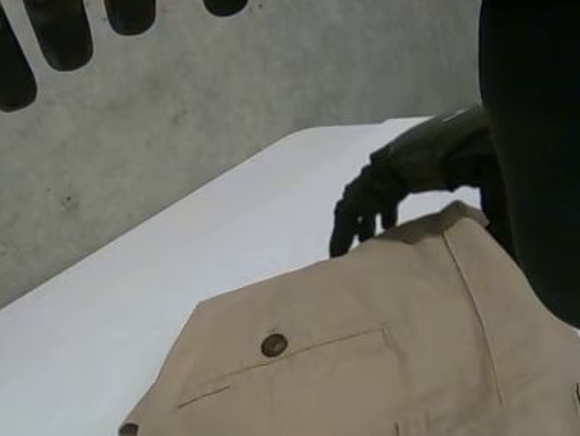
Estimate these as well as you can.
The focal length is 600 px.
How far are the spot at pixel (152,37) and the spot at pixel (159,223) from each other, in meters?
0.254 m
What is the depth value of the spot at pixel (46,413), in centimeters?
44.3 cm
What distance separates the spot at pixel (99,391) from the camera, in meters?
0.452 m
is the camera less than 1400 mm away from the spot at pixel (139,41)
yes
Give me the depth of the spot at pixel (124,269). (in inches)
26.5 in
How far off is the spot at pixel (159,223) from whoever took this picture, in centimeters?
79.0 cm
